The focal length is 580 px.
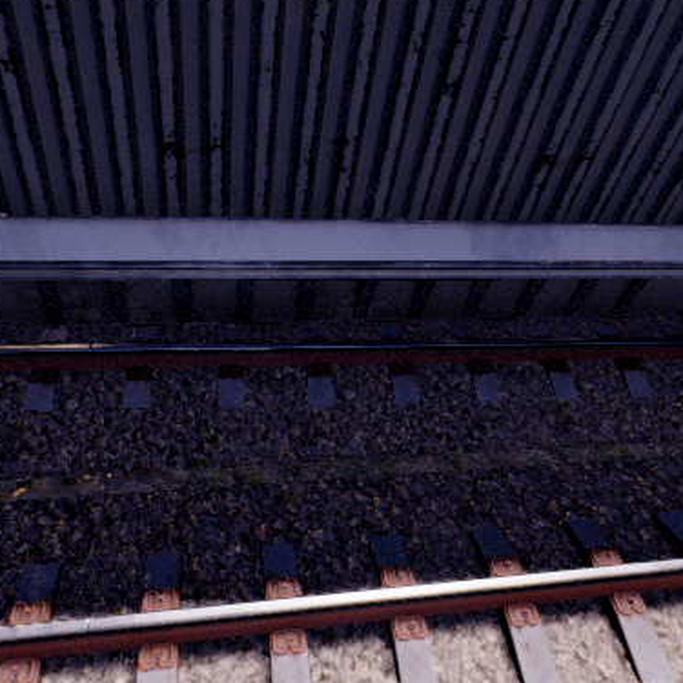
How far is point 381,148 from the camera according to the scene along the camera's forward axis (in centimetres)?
369

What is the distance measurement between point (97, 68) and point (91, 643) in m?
3.31

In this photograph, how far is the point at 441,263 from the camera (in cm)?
427

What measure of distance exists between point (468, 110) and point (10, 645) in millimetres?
4194

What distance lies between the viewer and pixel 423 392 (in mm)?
5392

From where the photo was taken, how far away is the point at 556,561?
449cm

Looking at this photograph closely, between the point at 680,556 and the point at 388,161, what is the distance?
3.62 m

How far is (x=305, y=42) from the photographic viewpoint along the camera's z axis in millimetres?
3100

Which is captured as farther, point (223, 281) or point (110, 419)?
point (110, 419)

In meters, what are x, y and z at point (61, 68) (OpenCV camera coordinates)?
(-1.53, -1.50, 2.96)

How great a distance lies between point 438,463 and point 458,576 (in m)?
0.97

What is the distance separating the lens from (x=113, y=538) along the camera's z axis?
13.6 feet

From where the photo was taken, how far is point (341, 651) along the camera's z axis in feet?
12.7

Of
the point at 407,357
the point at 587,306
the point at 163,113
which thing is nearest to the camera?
the point at 163,113

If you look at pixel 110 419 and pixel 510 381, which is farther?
pixel 510 381

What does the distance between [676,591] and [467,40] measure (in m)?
4.04

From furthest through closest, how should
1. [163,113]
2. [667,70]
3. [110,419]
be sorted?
1. [110,419]
2. [667,70]
3. [163,113]

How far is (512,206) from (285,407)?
246 centimetres

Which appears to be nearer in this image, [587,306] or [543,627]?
[543,627]

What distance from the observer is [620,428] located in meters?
5.55

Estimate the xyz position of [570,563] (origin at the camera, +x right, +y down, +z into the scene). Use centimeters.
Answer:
(164, 156, 450)

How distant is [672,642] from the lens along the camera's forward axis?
14.0 ft

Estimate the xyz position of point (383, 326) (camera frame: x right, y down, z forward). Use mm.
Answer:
(403, -172, 5829)
